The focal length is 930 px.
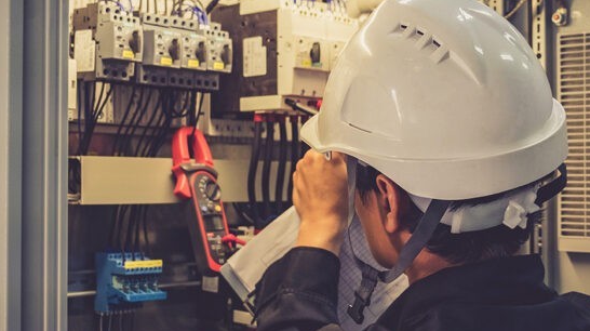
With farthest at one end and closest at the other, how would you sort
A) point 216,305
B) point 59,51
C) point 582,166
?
point 216,305
point 582,166
point 59,51

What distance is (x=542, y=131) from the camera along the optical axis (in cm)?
145

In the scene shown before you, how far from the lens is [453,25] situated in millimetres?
1424

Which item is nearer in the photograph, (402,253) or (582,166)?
(402,253)

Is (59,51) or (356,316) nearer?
(356,316)

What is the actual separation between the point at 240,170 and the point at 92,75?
660mm

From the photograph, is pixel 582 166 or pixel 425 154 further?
pixel 582 166

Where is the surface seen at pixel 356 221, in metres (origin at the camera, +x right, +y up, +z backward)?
(0.11, -0.10, -1.71)

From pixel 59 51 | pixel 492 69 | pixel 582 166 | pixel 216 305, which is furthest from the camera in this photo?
pixel 216 305

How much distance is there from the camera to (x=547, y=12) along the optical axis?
2.69 metres

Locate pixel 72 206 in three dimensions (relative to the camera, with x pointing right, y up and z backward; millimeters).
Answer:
(-685, -125, -2856)

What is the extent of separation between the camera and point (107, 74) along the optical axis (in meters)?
2.58

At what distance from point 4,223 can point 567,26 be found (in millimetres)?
1689

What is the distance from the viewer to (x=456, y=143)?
1.39m

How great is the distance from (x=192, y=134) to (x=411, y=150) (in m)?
1.61

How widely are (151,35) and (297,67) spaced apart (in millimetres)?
478

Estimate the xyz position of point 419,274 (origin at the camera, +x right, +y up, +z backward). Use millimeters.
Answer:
(201, -175, -1487)

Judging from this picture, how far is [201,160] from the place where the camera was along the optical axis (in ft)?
9.42

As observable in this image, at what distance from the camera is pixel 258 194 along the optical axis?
10.4 feet

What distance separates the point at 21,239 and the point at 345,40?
1509 millimetres

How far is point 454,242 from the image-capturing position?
143 centimetres

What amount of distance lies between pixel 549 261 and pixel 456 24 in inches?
57.4

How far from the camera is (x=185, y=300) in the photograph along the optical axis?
10.3 ft
